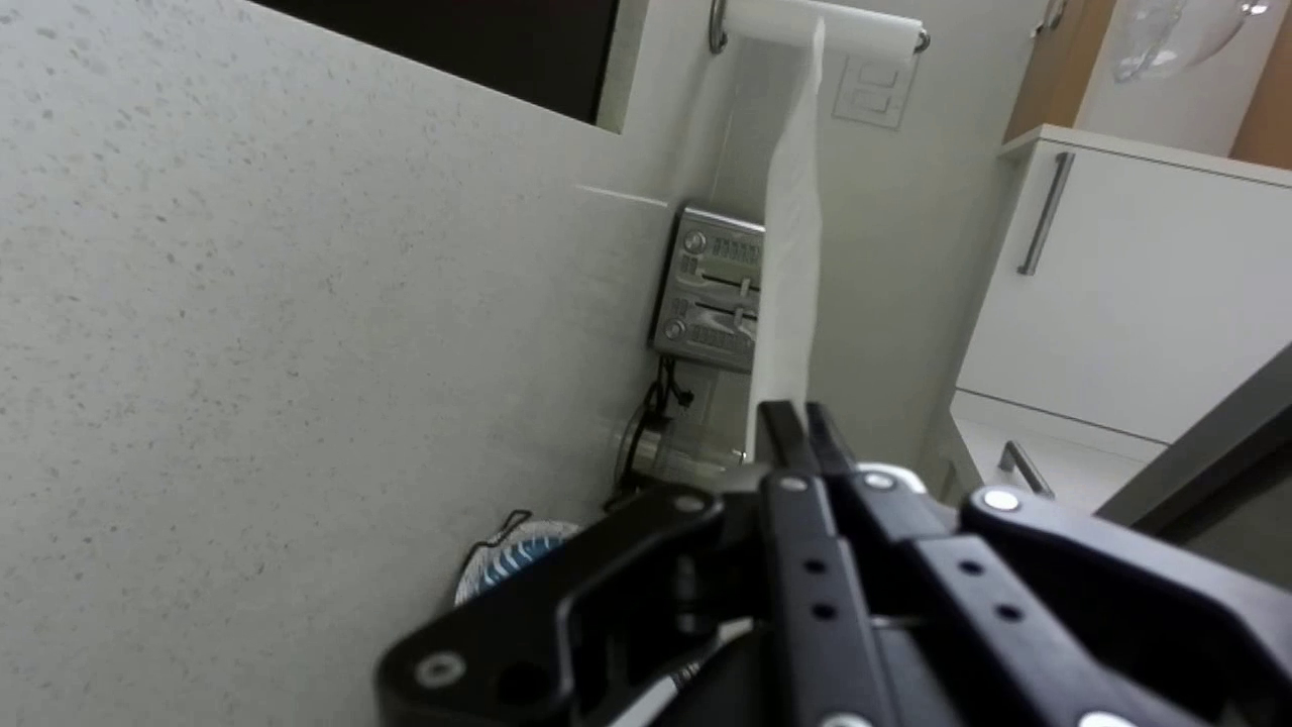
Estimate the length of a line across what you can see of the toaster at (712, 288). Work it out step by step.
Physical span ≈ 23.9 cm
Opposite edges: (698, 362), (727, 217)
Span in pixels = √((727 - 698)² + (362 - 217)²) = 148 px
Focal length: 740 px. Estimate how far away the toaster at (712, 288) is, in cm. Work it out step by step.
Distance = focal length · physical span / span in pixels = 740 · 23.9 / 148 = 119.5 cm
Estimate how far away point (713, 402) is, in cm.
153.6
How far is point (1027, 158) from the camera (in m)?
1.053
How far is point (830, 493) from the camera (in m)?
0.131
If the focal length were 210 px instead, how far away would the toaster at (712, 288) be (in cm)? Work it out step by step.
Distance = focal length · physical span / span in pixels = 210 · 23.9 / 148 = 33.9 cm
